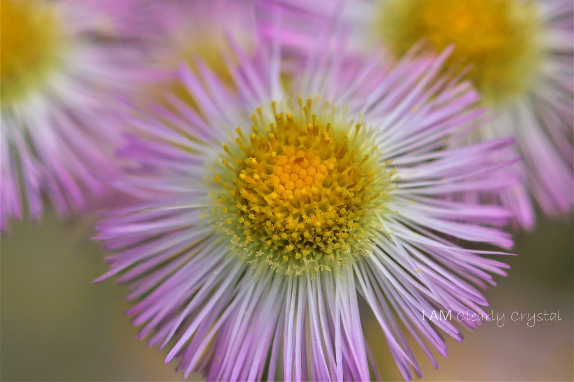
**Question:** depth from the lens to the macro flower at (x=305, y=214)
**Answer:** Relative to the camera, the macro flower at (x=305, y=214) sits at a depth of 3.2 cm.

